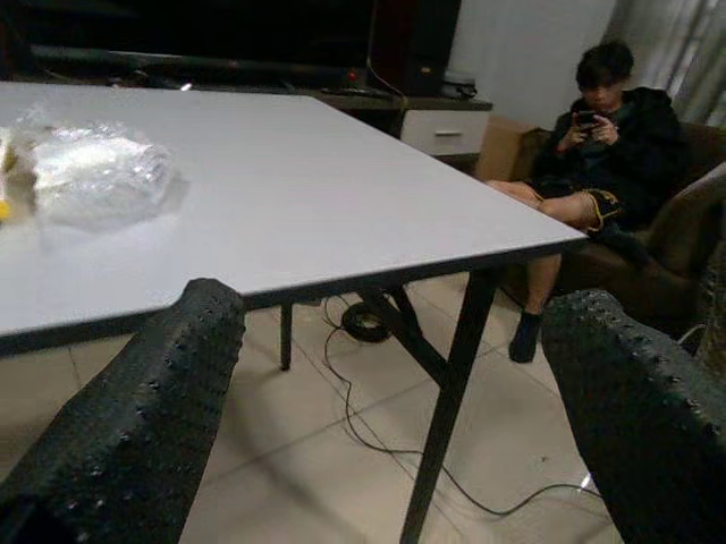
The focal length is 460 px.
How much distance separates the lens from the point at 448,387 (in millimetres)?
622

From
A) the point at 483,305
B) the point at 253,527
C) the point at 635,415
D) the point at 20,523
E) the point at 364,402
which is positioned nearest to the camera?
the point at 20,523

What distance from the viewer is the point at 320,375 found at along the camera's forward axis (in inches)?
47.99

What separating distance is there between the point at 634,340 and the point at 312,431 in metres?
1.07

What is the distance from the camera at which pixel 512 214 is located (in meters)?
0.51

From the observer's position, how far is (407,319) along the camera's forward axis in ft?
2.17

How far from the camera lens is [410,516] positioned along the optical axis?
2.466 feet

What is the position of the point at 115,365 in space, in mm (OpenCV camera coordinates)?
(-37, 15, 69)

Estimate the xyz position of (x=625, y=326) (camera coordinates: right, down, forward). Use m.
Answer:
(0.046, 0.010, 0.080)

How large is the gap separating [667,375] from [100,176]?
41.0 centimetres

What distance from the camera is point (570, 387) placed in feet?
0.30

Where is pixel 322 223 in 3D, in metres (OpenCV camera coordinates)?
(-0.036, -0.040, 0.414)

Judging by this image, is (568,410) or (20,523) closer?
(20,523)

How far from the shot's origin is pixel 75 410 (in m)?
0.06

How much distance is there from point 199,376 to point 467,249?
361 mm

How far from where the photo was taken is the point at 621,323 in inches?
3.18

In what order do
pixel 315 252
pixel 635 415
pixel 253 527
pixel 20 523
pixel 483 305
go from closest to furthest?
pixel 20 523, pixel 635 415, pixel 315 252, pixel 483 305, pixel 253 527

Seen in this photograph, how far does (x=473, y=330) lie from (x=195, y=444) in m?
0.52

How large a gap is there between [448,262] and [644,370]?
0.34 meters

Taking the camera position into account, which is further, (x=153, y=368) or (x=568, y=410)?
(x=568, y=410)

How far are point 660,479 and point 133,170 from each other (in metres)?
0.41

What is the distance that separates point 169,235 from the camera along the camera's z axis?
35.8 centimetres

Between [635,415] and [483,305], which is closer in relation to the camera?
[635,415]
